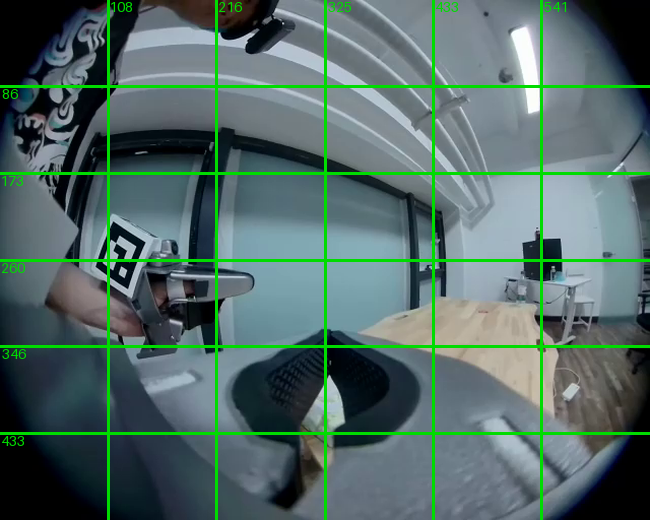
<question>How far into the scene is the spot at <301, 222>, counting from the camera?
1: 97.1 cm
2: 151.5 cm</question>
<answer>1</answer>
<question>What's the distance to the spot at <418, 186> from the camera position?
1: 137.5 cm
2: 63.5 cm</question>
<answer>1</answer>
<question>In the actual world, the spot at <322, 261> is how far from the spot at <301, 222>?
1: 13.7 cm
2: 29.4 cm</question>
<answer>2</answer>
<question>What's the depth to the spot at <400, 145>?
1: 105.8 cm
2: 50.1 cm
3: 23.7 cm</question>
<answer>1</answer>
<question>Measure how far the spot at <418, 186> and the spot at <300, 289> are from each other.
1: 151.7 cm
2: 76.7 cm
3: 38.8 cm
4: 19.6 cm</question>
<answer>1</answer>
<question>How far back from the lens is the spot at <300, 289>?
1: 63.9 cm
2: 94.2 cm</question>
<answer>2</answer>
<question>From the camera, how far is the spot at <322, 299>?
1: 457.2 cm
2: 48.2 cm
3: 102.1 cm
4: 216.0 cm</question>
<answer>3</answer>
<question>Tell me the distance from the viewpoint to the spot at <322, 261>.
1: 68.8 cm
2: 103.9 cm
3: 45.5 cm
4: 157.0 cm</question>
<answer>2</answer>
